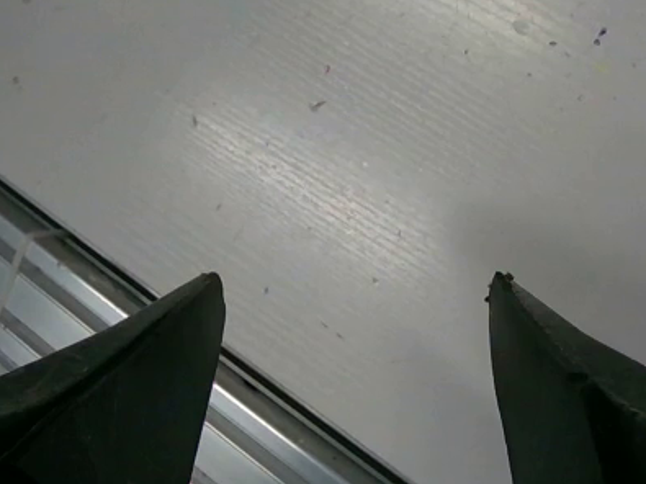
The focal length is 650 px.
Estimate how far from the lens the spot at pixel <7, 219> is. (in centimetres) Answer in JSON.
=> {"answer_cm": 32.6}
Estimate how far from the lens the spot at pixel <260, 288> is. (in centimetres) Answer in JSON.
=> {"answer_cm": 27.5}
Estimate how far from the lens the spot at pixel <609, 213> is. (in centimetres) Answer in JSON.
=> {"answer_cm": 21.6}
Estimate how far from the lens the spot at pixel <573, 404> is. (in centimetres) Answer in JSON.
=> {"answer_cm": 8.1}
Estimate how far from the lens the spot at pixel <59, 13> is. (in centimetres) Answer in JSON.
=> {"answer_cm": 30.6}
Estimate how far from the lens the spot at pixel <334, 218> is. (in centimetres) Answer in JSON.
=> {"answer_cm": 25.9}
